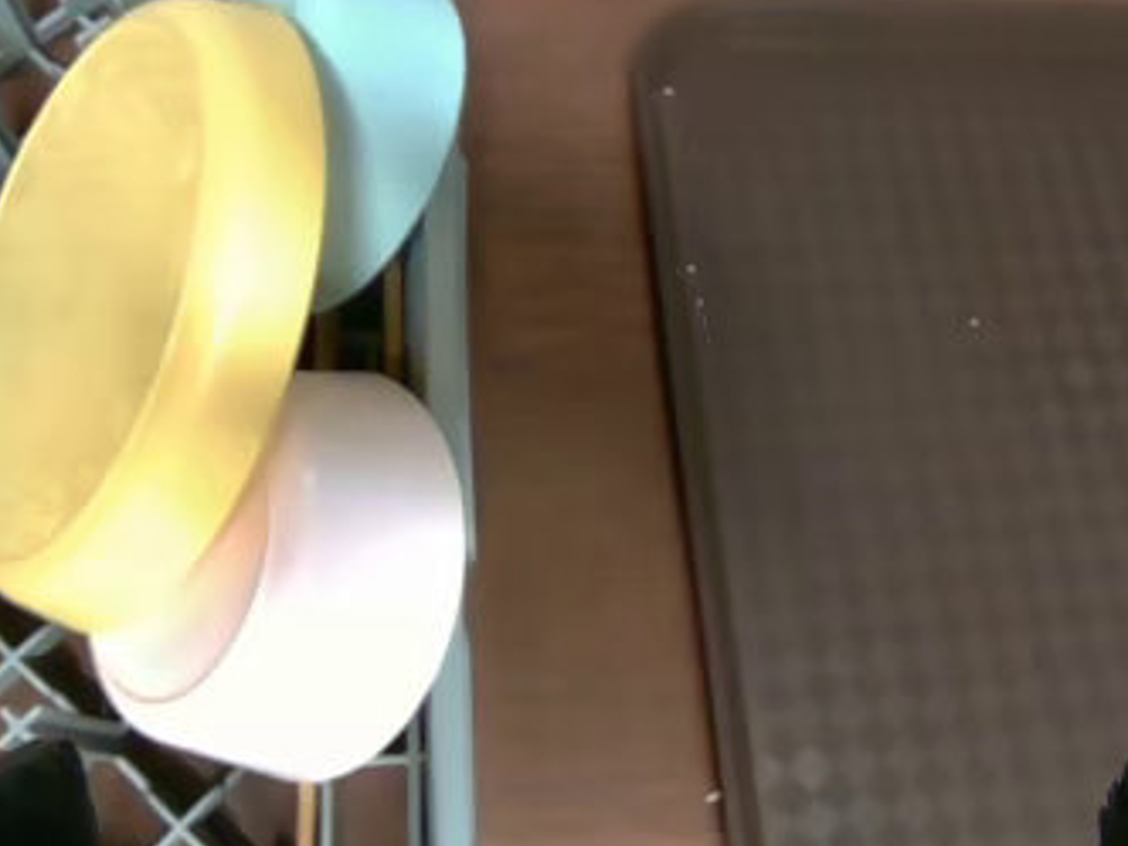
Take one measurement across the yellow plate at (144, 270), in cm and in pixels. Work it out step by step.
Physical size ≈ 16.1 cm
Edges: (37, 608), (239, 2)
Size in pixels = √((239 − 37)² + (608 − 2)²) = 639 px
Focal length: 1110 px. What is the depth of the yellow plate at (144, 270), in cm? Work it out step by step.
Depth = focal length × physical size ÷ size in pixels = 1110 × 16.1 ÷ 639 = 28.0 cm
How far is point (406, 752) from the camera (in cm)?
36.1
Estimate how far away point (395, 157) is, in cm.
32.3
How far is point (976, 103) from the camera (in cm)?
49.4
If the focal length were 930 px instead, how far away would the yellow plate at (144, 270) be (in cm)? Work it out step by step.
Depth = focal length × physical size ÷ size in pixels = 930 × 16.1 ÷ 639 = 23.4 cm
